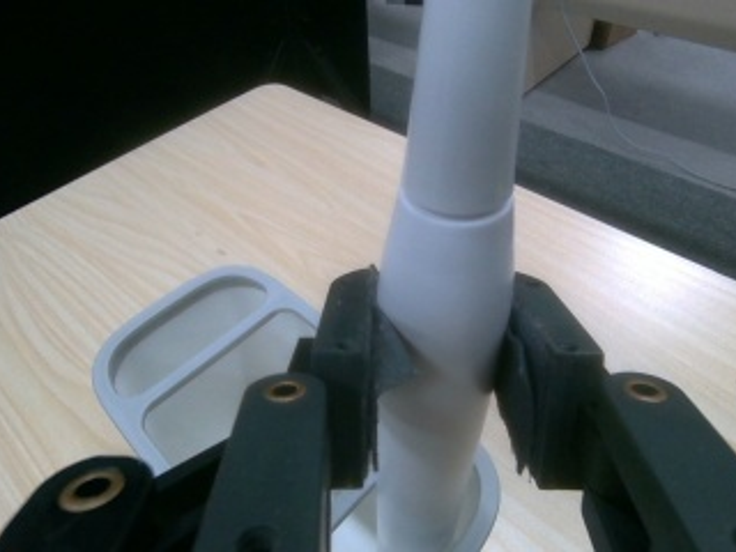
### Along the viewing direction, how far away is the point at (624, 148)? I need it in millimeters. Reply in plain English.
Looking through the camera, the point at (624, 148) is about 1524 millimeters away.

### In this picture, how far from the camera is the wand @ (454, 231)? I need it in millimeters. Reply in plain English.
The distance between the lens and the wand @ (454, 231) is 78 millimeters.

### What's the depth of the point at (302, 405) in this frame? I need it in millimeters. Reply in plain English.
The picture puts the point at (302, 405) at a depth of 68 millimeters.

### I'm trying to tell which is farther from the camera, the holder @ (104, 371) or the point at (194, 60). Reply in plain English.
Comparing the holder @ (104, 371) with the point at (194, 60), the object at greater depth is the point at (194, 60).

### The point at (106, 399) is how far from the camera? I need it in millimeters. Reply in plain English.
The camera is separated from the point at (106, 399) by 178 millimeters.

### Camera-wise, the point at (353, 371) or the point at (576, 31), which is closer? Reply in plain English.
The point at (353, 371) and the point at (576, 31) differ in depth, and the closer of them is the point at (353, 371).

### Judging from the image, how far is the wand @ (454, 231) from the holder @ (104, 371)? I need it in millimeters. Reply in plain English.
The actual distance between the wand @ (454, 231) and the holder @ (104, 371) is close to 160 millimeters.

